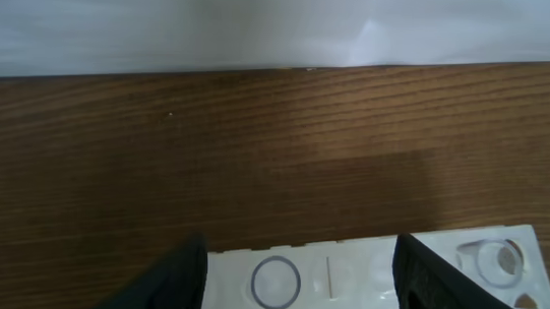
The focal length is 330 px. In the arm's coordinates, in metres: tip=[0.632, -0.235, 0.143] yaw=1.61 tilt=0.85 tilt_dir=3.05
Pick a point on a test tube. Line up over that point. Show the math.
Test tube: at (276, 281)
Where the gripper would land: (288, 256)
Error right in the picture ≈ -0.005 m
Error up in the picture ≈ -0.011 m
Picture right, in the arm's axes = (cos(yaw), sin(yaw)) = (cos(1.61), sin(1.61)) = (-0.039, 0.999)
Picture up, in the arm's axes = (-sin(yaw), cos(yaw)) = (-0.999, -0.039)
Move = error right · picture right + error up · picture up = -0.005 · (-0.039, 0.999) + (-0.011) · (-0.999, -0.039) = (0.011, -0.005) m
Goal = tip + move = (0.632, -0.235) + (0.011, -0.005) = (0.643, -0.240) m
Distance to move = √(0.011² + (-0.005)²) = 0.012 m
Lined up before the move (within 0.02 m)? 0.012 < 0.02, so yes
